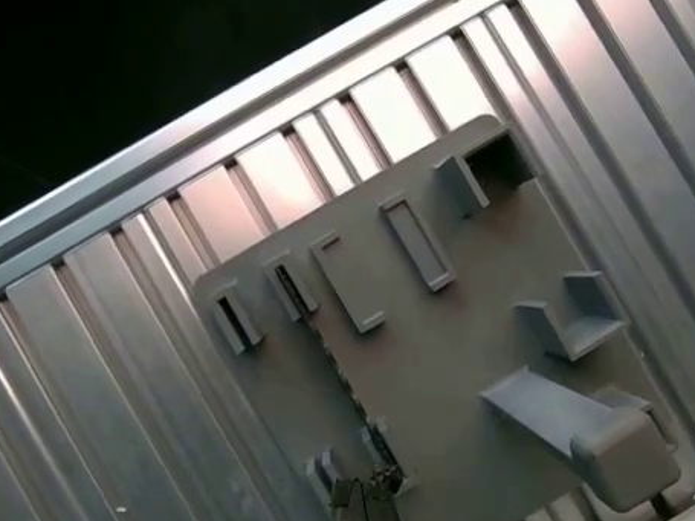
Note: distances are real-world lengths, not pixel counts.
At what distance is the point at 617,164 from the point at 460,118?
0.328 feet

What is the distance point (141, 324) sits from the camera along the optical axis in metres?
0.354

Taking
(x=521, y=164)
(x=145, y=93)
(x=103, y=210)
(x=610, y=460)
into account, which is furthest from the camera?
(x=145, y=93)

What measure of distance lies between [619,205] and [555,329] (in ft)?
0.336

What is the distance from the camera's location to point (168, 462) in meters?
0.353

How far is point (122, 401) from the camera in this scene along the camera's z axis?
13.86 inches

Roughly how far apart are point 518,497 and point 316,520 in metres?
0.119

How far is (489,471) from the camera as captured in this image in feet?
1.177

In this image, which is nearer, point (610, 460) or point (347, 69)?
point (610, 460)

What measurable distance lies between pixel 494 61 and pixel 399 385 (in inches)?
8.00

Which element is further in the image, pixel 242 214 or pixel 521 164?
pixel 242 214

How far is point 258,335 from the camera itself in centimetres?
32.9

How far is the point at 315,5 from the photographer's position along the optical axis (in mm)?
1192

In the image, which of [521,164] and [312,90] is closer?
[521,164]

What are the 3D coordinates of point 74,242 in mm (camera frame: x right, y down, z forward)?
(-163, -11, 353)

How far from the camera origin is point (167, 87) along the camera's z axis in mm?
1177

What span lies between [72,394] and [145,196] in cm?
12.5

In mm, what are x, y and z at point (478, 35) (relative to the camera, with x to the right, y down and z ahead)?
(80, -137, 370)

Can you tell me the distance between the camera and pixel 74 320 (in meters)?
0.352

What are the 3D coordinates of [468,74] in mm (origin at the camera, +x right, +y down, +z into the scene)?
(73, -113, 369)

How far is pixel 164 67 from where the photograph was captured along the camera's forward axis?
1.178 meters

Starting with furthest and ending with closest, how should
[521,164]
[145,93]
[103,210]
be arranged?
[145,93]
[103,210]
[521,164]

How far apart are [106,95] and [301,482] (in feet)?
3.415
